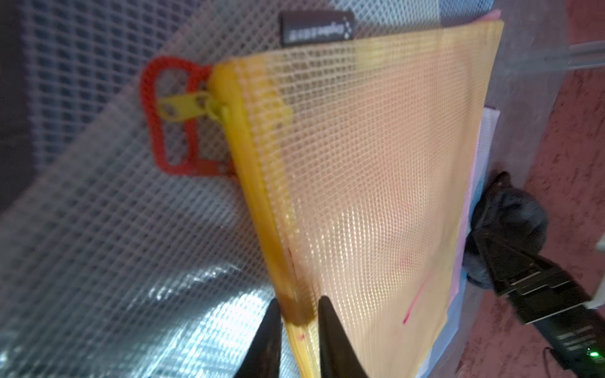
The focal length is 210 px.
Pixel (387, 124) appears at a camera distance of 10.6 cm.
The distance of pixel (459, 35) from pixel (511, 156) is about 30.7 cm.
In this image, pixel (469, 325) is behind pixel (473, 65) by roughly 32.8 cm.
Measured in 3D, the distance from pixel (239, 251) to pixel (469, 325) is 63.1 cm.
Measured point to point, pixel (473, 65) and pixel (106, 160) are 22.1 cm apart.
